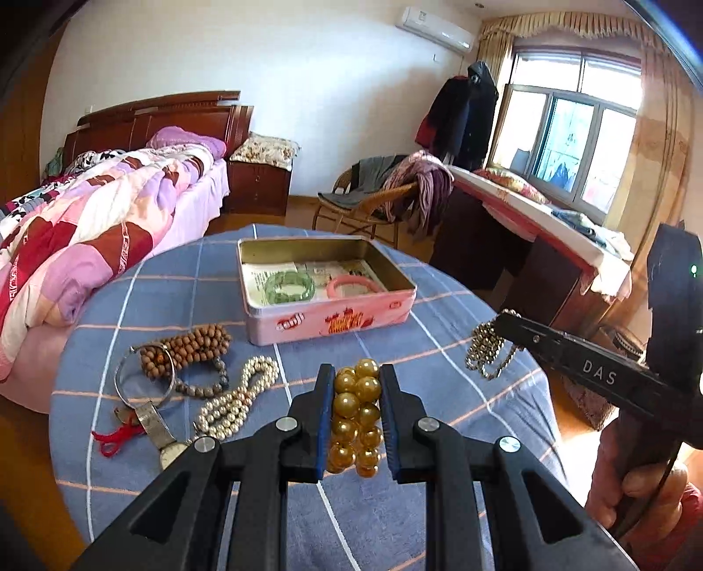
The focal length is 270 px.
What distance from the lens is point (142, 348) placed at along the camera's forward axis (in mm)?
184

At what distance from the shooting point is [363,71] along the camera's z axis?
5.816 feet

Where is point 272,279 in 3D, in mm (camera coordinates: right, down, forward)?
(-101, -29, 321)

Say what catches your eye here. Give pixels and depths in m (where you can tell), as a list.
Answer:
- pearl strand (240, 402)
- metal bangle (145, 378)
- watch (169, 448): 0.140 m
- amber bead bracelet (355, 417)
- pink bangle (352, 287)
- green bangle (290, 286)

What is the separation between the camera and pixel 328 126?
6.755ft

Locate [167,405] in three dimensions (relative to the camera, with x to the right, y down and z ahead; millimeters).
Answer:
(-155, 85, 173)

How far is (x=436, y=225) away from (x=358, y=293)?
3.594ft

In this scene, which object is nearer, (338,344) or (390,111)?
(338,344)

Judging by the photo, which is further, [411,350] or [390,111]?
[390,111]

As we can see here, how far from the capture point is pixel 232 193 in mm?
1883

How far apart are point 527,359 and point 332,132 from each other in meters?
2.467

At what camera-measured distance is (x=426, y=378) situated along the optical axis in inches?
10.45

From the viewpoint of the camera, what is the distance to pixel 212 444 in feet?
0.199

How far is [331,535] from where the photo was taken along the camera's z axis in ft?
0.412

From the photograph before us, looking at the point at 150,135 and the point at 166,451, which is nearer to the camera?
the point at 166,451

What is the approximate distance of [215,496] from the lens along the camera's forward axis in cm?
4.8

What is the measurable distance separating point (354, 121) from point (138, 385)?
258.8 centimetres

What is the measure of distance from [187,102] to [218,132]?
465 mm
